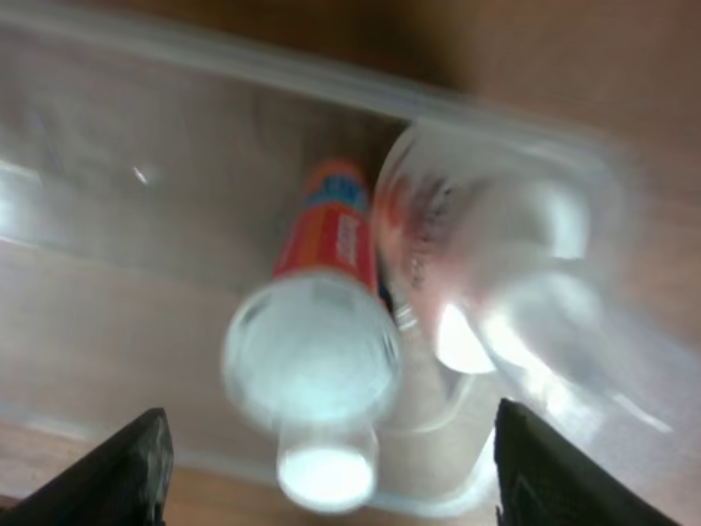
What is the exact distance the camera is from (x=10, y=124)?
21.2 cm

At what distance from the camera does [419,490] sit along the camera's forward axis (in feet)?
0.99

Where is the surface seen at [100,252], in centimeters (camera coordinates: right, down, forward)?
(-13.2, -0.6, 23.9)

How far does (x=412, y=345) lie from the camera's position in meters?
0.26

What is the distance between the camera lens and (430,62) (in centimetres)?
20.1

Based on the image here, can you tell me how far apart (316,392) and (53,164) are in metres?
0.20

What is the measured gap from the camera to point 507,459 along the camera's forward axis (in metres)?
0.09

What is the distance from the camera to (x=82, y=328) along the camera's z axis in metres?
0.26

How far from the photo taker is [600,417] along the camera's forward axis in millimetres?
275

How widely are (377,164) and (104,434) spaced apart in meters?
0.24

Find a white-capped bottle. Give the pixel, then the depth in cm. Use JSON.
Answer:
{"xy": [311, 358], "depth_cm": 9.2}

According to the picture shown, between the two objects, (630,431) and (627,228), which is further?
(630,431)

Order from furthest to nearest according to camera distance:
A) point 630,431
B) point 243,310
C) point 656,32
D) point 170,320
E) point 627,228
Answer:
point 630,431 → point 170,320 → point 627,228 → point 656,32 → point 243,310

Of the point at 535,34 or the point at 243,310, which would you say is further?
the point at 535,34

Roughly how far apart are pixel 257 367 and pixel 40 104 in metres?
0.20

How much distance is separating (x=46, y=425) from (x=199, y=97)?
237 millimetres

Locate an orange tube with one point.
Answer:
(326,240)

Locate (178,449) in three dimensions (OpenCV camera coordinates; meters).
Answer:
(-0.110, 0.120, 0.296)

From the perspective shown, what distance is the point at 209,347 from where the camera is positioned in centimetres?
26.2
